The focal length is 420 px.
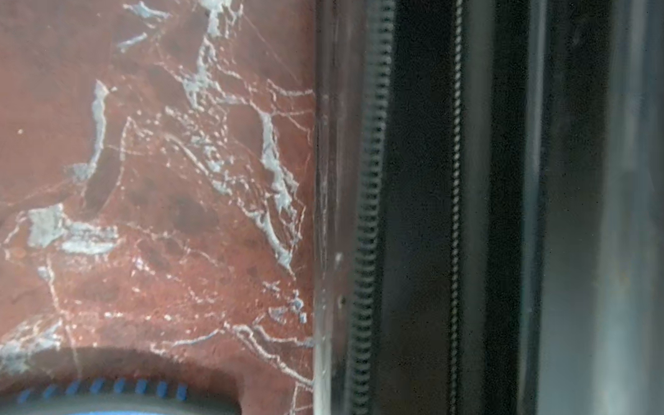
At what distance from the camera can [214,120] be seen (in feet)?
0.61

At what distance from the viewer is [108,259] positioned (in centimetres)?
17.0

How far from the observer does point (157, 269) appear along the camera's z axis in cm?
17.5

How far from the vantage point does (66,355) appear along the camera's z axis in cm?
16.4

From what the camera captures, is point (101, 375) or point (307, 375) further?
point (307, 375)

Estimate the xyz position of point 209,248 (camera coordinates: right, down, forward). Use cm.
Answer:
(-5.2, 1.7, 18.1)

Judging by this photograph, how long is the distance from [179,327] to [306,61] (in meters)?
0.12

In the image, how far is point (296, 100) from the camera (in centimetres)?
19.5

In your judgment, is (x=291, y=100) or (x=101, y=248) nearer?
(x=101, y=248)

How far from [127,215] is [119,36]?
0.07m

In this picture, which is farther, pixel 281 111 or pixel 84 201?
pixel 281 111

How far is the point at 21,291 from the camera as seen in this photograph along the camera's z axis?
0.531ft

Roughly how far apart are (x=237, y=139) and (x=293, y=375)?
102mm

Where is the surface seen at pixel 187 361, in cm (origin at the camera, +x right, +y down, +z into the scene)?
(-6.1, 6.2, 17.6)

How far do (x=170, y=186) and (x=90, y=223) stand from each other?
33mm

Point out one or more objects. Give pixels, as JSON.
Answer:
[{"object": "toothed zipper band", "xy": [367, 197]}]

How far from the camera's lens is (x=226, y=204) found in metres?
0.18

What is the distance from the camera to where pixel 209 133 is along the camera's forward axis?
18.4 cm
